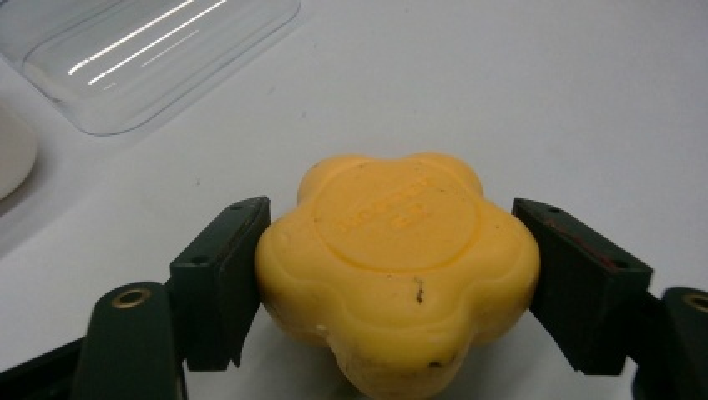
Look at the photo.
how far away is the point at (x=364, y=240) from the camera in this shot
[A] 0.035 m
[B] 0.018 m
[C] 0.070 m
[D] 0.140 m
C
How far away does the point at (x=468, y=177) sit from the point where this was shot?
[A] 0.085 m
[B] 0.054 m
A
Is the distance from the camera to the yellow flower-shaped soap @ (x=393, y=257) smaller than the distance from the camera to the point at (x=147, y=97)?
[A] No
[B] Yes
B
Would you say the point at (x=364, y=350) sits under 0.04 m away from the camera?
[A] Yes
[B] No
B
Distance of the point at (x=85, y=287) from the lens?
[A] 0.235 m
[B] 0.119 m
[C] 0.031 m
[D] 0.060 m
B
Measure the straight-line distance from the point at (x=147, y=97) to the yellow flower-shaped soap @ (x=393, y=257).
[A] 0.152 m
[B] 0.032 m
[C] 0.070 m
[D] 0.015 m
A
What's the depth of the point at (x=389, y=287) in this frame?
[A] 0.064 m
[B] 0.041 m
A
